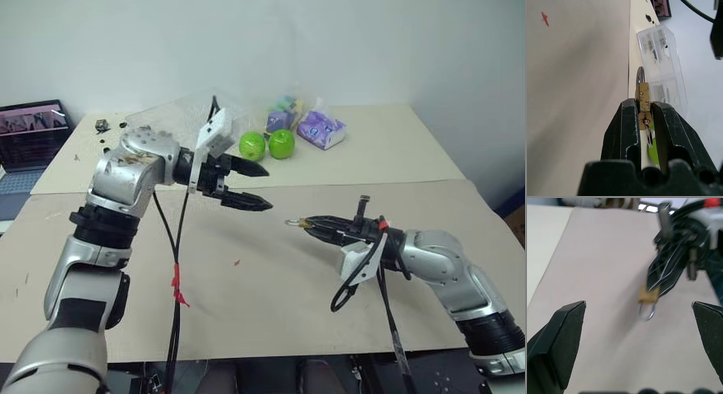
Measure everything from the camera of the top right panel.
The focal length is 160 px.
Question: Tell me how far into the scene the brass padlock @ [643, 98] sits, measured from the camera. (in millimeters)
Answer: It's 102 millimeters away.

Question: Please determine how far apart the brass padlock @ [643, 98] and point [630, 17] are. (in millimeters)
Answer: Approximately 445 millimeters.

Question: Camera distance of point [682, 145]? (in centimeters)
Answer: About 6.1 centimeters from the camera.

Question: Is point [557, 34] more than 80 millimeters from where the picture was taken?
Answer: yes

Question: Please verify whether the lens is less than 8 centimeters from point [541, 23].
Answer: no

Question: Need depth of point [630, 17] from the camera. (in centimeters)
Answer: Its depth is about 47.7 centimeters.

